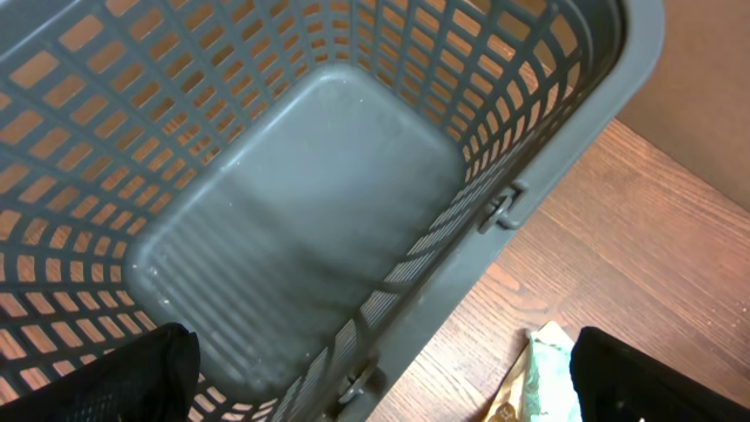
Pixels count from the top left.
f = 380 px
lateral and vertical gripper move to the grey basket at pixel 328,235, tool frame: left 5.5cm and down 14.1cm
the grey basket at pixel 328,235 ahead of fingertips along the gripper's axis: 30.5cm
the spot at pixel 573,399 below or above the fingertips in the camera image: below
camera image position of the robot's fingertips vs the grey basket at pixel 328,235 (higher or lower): lower
